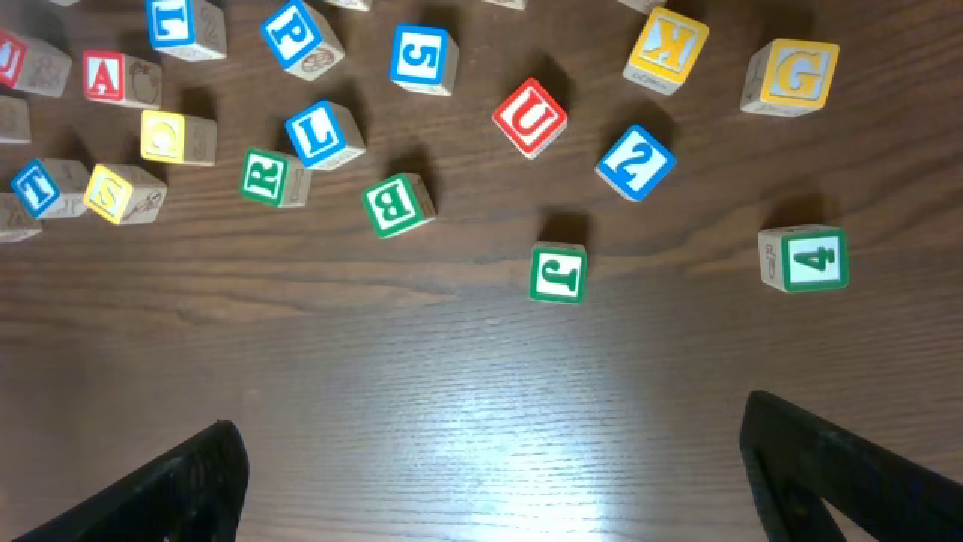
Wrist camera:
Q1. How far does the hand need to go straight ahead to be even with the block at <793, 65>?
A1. The block at <793, 65>: 18.4 cm.

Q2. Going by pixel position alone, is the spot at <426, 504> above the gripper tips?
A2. No.

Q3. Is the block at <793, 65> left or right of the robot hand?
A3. Looks like right.

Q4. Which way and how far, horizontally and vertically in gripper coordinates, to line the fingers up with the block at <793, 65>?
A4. Move the gripper 15.3 cm to the right and 6.3 cm up.

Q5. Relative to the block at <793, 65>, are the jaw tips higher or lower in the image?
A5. The jaw tips are lower in the image.

